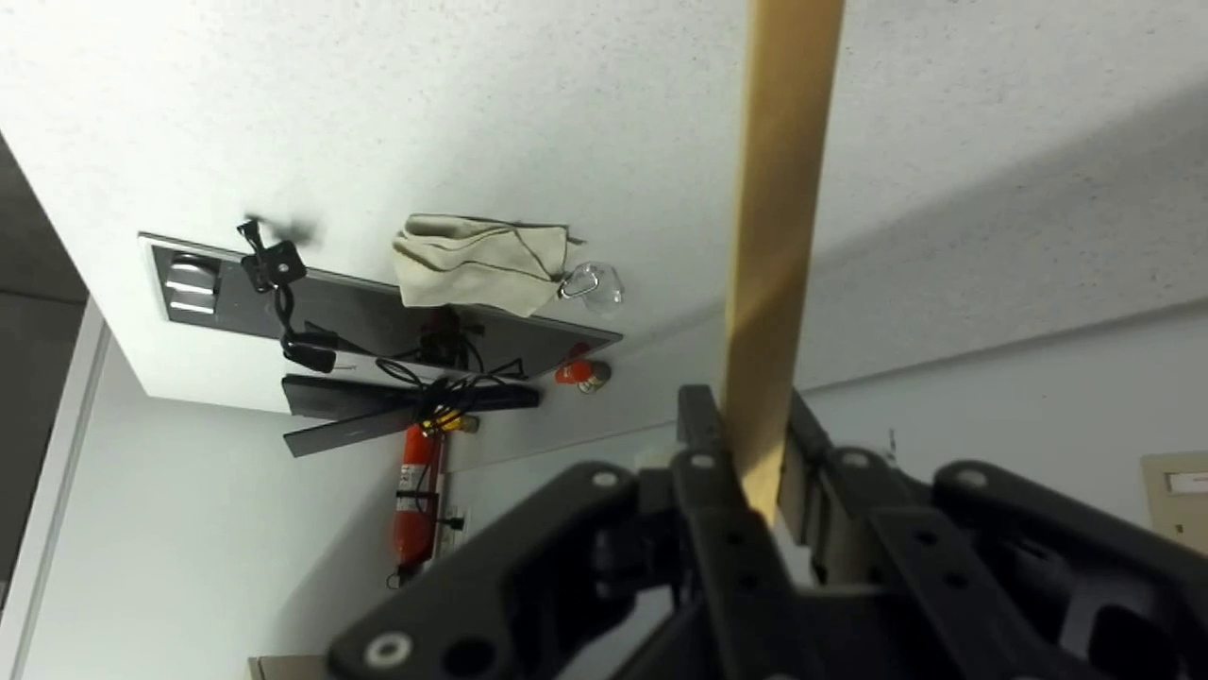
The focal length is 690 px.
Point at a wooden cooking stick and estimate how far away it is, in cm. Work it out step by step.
Pixel: (778, 237)
Edge pixels: (731, 255), (808, 264)
Size in the image = √((808 - 731)² + (264 - 255)²) = 78 px
True size ≈ 1.4 cm
Depth = focal length × true size / size in the image = 690 × 1.4 / 78 = 12.4 cm
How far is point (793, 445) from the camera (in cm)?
14.2
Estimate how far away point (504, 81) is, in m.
0.389
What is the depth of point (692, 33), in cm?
34.5
